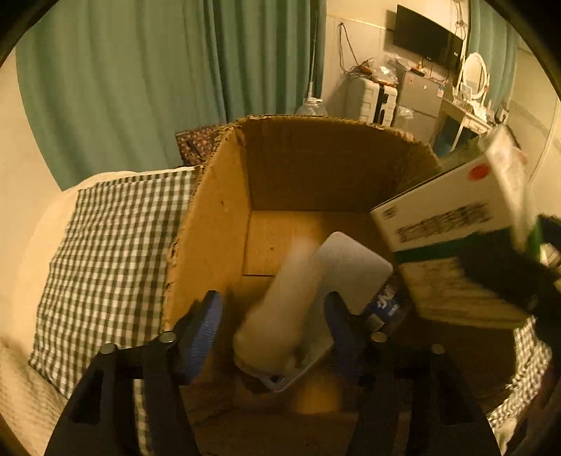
Let me know the depth of the spot at pixel x=129, y=123. (Unit: inches) Digits only.
24.9
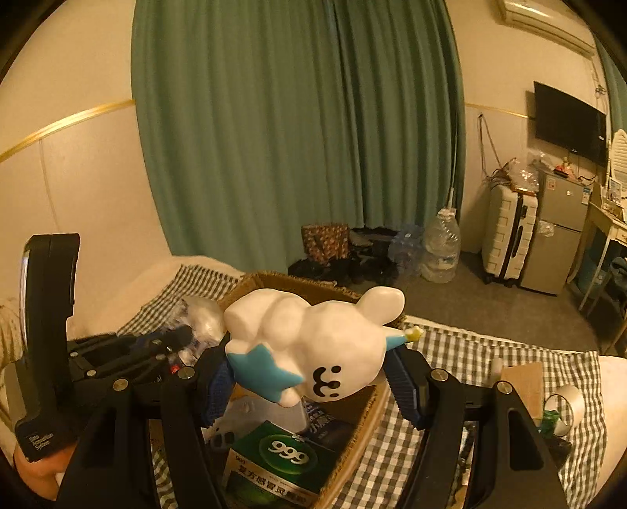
Let me know the depth of the spot at pixel x=224, y=369. (Unit: inches) Digits only.
3.2
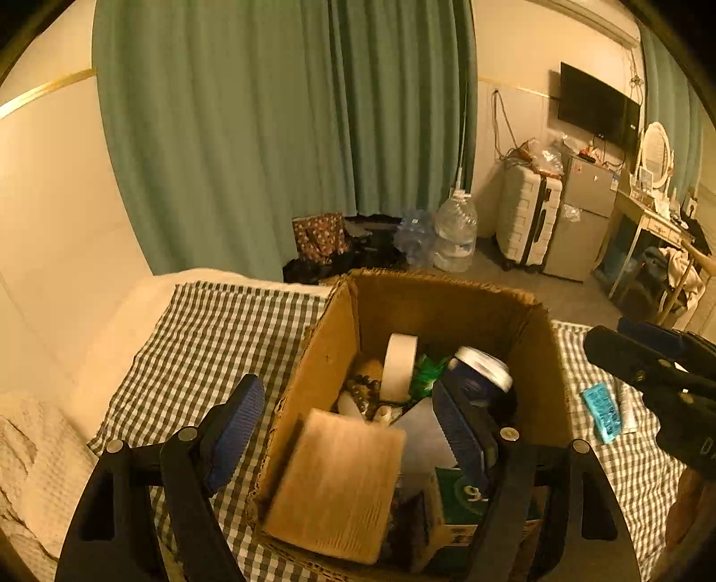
Let me know the depth of the spot at pixel x=387, y=170. (Unit: inches) Digits only.
68.5
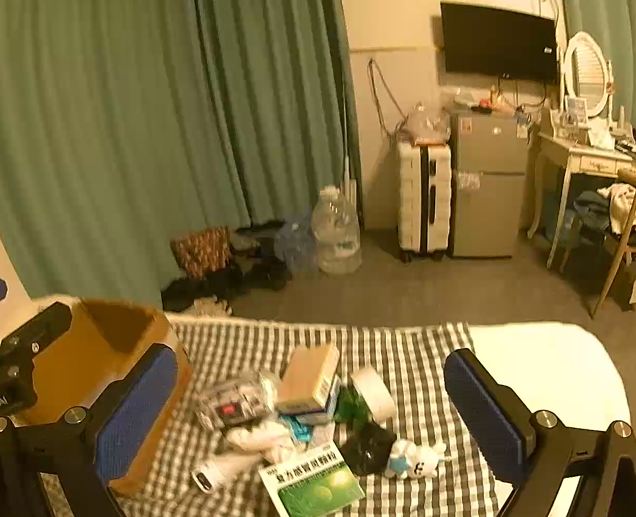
Let me know the depth of the spot at pixel x=565, y=121. (Unit: inches) Digits only.
50.0
